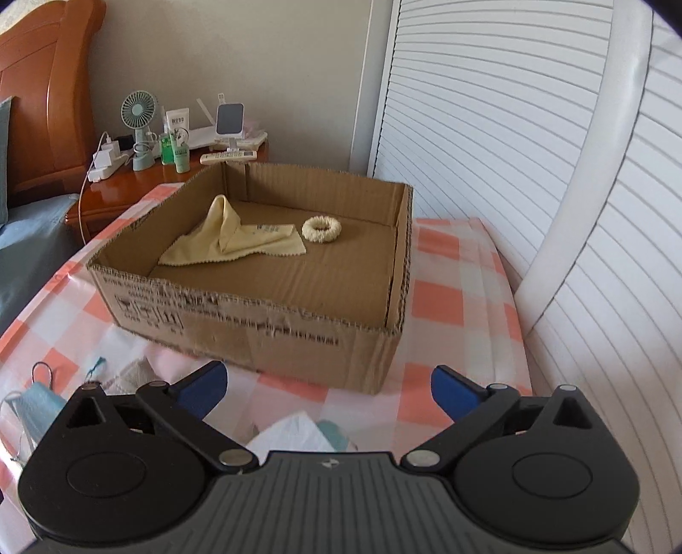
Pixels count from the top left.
Measured in 3D, the distance from the surface at 257,40 to the surface at 330,336 is 91.3cm.
Measured in 3D, the distance from the surface at 463,336 to the surface at 327,112 is 85.3cm.
Measured in 3D, the distance from the surface at 387,137 to the surface at 497,114 is 49.2cm.
Checking the surface at 330,336 against the surface at 327,112, the one with less depth is the surface at 330,336.
Measured from the camera, the surface at 387,137 is 83.1cm away.
From the look of it, the surface at 353,274 is 32.0cm from the camera.
Of the pair the surface at 463,336 and the surface at 257,40, the one farther out is the surface at 257,40.
